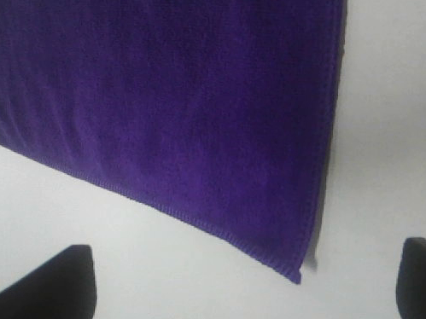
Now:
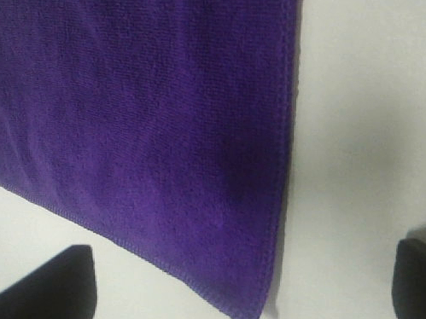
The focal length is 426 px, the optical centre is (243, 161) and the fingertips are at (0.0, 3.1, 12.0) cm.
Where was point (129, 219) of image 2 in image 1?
[173, 184]
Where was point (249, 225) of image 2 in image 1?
[292, 181]
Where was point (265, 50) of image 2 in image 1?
[315, 13]
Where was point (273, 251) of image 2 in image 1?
[315, 203]
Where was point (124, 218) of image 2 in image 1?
[168, 184]
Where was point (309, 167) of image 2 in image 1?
[352, 124]
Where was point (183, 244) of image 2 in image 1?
[227, 204]
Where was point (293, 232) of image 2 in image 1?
[335, 185]
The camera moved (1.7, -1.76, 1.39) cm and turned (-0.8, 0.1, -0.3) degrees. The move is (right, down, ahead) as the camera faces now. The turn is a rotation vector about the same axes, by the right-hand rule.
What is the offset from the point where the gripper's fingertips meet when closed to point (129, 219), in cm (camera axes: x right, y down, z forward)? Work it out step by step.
Same point in image 1: (173, 184)
Lens distortion: small
Corrected for the turn = (173, 184) rotated by (0.8, -0.1, 0.3) degrees = (172, 178)
Parallax in x = 172 − 129 = 43 px
Pixels from centre = 172 − 243 = -71 px
Depth = (focal length × move right − pixels from centre × move ahead) / parallax = (426 × 1.7 − (-71) × 1.39) / 43 = (724.2 − (-98.69)) / 43 = 822.89 / 43 = 19.1 cm
Right of the camera = (x − centre x) × depth / focal length = (129 − 243) × 19.1 / 426 = -5.1 cm
Down from the camera = (y − centre y) × depth / focal length = (219 − 161) × 19.1 / 426 = 2.6 cm
From the fingertips = (right, down, depth) − fingertips = (-5.1, 2.6, 19.1) − (0.0, 3.1, 12.0) = (-5.1, -0.5, 7.1) cm
Between the fingers? no
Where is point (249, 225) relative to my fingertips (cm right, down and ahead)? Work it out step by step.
Same point in image 1: (292, 181)
Lens distortion: small
Corrected for the turn = (292, 181) rotated by (0.8, -0.1, 0.3) degrees = (291, 175)
Parallax in y = 175 − 225 = -50 px
Pixels from centre = 175 − 161 = 14 px
Depth = (focal length × move down − pixels from centre × move ahead) / parallax = (426 × (-1.76) − 14 × 1.39) / (-50) = (-749.76 − 19.46) / (-50) = -769.22 / (-50) = 15.4 cm
Right of the camera = (x − centre x) × depth / focal length = (249 − 243) × 15.4 / 426 = 0.2 cm
Down from the camera = (y − centre y) × depth / focal length = (225 − 161) × 15.4 / 426 = 2.3 cm
From the fingertips = (right, down, depth) − fingertips = (0.2, 2.3, 15.4) − (0.0, 3.1, 12.0) = (0.2, -0.8, 3.4) cm
Between the fingers? no
